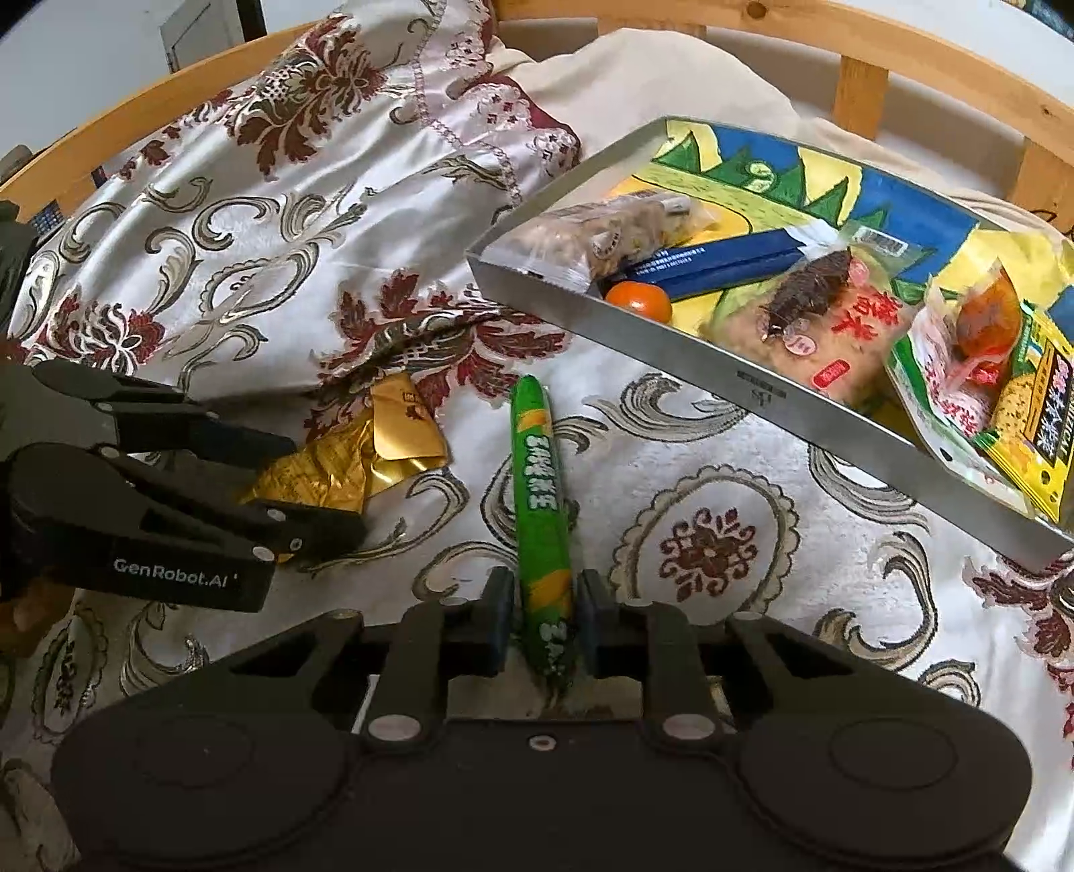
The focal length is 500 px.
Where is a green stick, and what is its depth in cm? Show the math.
Position in the image: (541, 510)
Opposite edges: (516, 536), (568, 532)
Apparent size = √((568 - 516)² + (536 - 532)²) = 52 px
True size ≈ 1.6 cm
Distance from the camera = focal length × true size / apparent size = 500 × 1.6 / 52 = 15.4 cm
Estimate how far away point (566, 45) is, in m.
0.430
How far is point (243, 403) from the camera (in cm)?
22.6
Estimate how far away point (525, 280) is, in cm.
25.0
